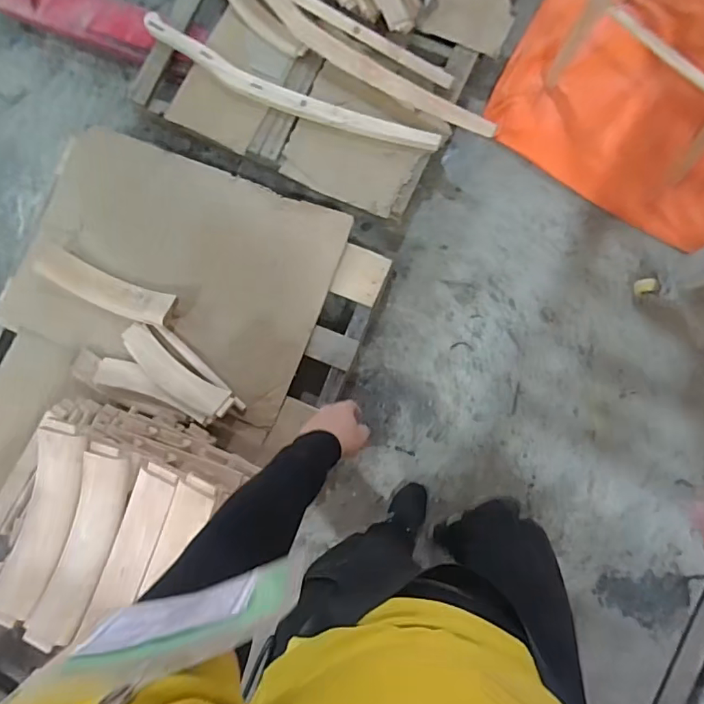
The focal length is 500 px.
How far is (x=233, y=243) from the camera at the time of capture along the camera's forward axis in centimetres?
138.6

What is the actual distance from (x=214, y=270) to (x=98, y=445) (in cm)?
60.0

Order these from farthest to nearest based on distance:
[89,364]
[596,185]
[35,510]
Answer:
[596,185], [89,364], [35,510]

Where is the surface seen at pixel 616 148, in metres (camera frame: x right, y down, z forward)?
(0.750, -0.579, 1.422)

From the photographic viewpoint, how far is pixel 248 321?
4.437 feet

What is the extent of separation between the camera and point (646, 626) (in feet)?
3.978

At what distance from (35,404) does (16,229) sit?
1.899ft

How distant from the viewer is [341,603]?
423 millimetres

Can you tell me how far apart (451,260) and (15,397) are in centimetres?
126.6

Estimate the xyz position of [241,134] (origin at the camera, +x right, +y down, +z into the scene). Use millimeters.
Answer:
(-321, -635, 1461)

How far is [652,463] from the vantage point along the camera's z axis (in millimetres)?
1296

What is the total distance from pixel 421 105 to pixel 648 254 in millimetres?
764

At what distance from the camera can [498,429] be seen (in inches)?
53.21

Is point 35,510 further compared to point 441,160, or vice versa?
point 441,160

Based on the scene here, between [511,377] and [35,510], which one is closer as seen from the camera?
[35,510]

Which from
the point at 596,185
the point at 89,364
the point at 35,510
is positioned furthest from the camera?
the point at 596,185

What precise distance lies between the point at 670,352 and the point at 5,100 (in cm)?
211.7

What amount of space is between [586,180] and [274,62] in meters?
0.973

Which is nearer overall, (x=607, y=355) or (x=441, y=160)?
(x=607, y=355)

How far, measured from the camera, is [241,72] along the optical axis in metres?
1.449

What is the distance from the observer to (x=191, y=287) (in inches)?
54.17

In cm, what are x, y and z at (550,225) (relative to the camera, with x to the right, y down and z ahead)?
(57.5, -36.7, 145.0)

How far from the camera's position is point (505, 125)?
1.478m
